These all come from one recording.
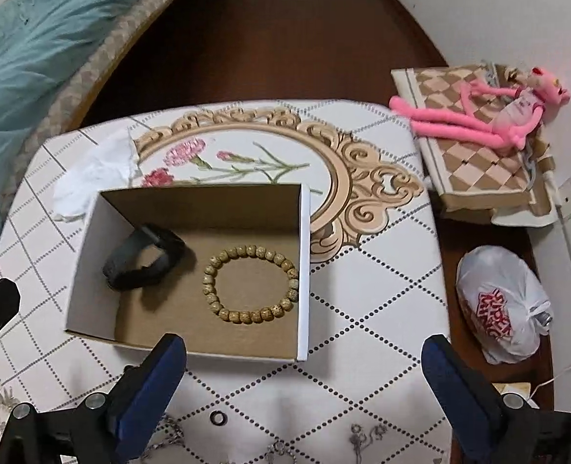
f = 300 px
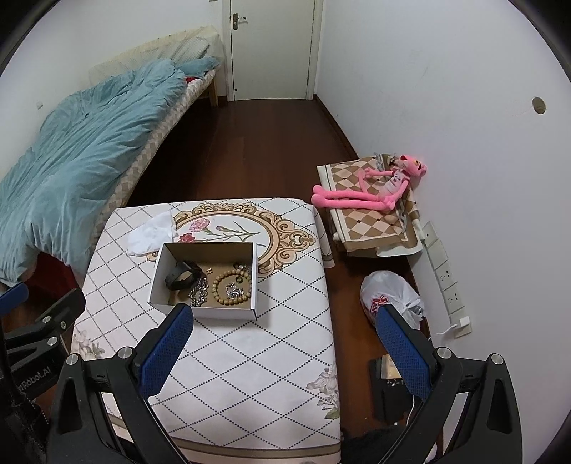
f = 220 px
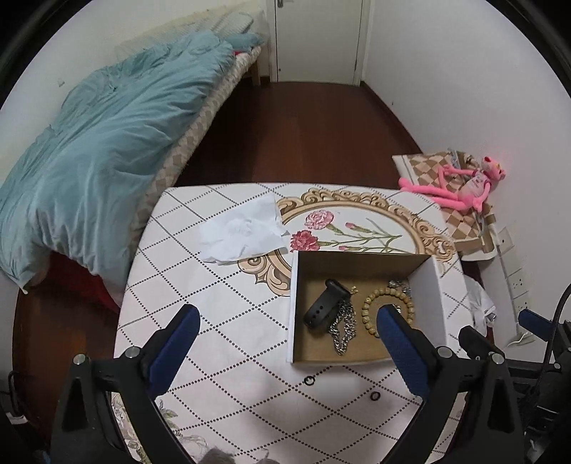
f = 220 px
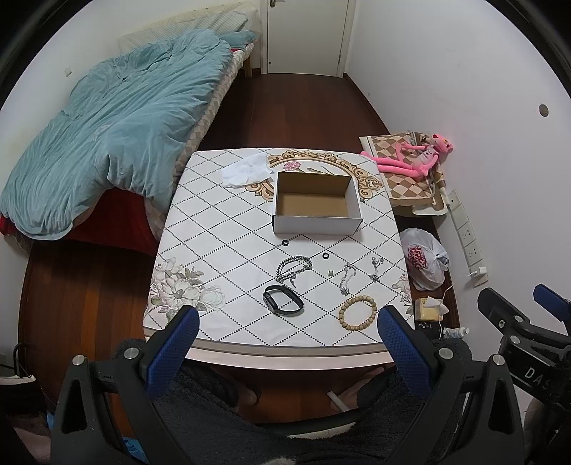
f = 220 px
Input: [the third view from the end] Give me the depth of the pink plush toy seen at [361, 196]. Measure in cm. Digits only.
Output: 84.0
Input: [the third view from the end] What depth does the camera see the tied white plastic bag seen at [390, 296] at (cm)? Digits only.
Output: 68.1
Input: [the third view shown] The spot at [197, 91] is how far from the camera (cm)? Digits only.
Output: 50.4
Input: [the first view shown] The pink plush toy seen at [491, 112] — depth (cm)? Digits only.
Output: 62.8
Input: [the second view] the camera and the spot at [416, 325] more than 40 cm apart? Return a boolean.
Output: true
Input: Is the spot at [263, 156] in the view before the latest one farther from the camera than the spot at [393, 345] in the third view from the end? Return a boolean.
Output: true
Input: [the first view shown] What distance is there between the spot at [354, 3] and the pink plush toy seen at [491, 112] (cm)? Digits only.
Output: 132.4
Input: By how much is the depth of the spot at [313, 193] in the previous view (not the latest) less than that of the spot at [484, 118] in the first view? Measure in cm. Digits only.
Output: 25.4
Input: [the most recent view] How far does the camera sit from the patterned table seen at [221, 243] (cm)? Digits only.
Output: 45.4
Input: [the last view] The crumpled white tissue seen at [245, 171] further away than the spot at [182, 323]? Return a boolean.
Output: true
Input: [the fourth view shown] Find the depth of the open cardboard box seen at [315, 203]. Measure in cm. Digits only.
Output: 50.8
